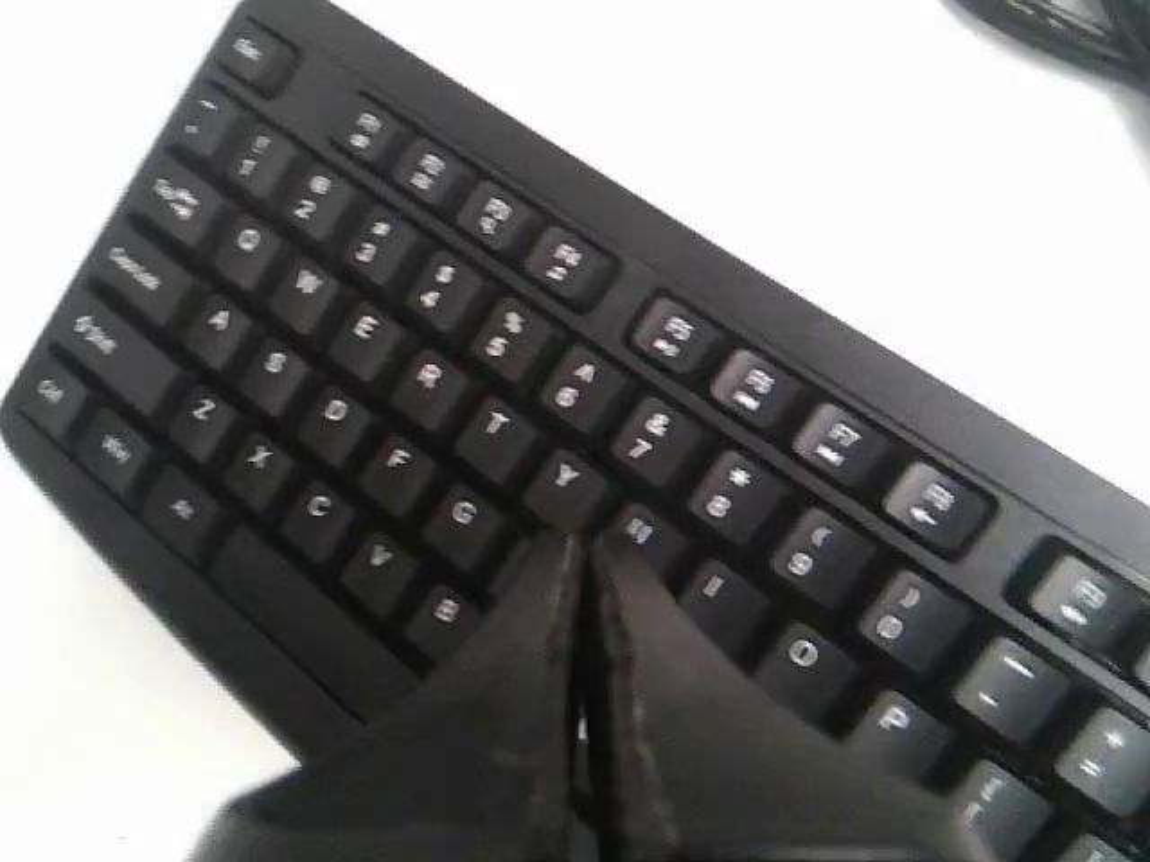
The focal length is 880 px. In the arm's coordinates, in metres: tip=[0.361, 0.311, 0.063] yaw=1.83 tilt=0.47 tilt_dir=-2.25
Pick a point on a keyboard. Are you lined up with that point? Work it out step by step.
Keyboard: at (369, 340)
Where the gripper would land: (657, 571)
Offset right in the picture ≈ -0.067 m
Offset up in the picture ≈ 0.046 m
Picture right, in the arm's axes = (cos(yaw), sin(yaw)) = (cos(1.83), sin(1.83)) = (-0.256, 0.967)
Picture up, in the arm's axes = (-sin(yaw), cos(yaw)) = (-0.967, -0.256)
Move = offset right × picture right + offset up × picture up = -0.067 × (-0.256, 0.967) + 0.046 × (-0.967, -0.256) = (-0.027, -0.077) m
Target = tip + move = (0.361, 0.311) + (-0.027, -0.077) = (0.334, 0.234) m
Length of the move = √((-0.027)² + (-0.077)²) = 0.082 m
Lined up (within 0.02 m)? 0.082 ≥ 0.02, so no
